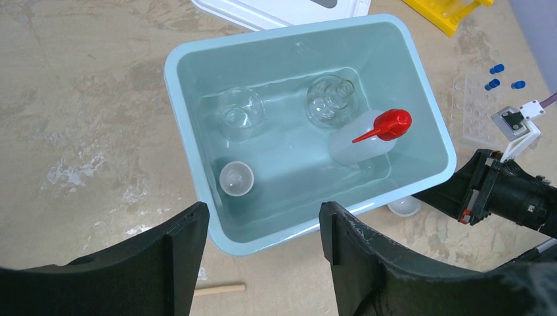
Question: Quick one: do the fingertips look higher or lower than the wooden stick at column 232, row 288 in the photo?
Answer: higher

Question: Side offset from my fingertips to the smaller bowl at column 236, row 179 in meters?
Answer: left 0.053 m

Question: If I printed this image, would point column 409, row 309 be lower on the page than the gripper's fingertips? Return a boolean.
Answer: true

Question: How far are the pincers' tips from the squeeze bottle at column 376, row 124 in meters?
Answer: 0.235 m

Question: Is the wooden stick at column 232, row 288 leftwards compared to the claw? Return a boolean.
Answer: true

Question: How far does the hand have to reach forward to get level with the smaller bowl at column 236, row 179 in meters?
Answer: 0.152 m

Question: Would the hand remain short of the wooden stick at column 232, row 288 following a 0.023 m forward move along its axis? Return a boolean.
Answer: true

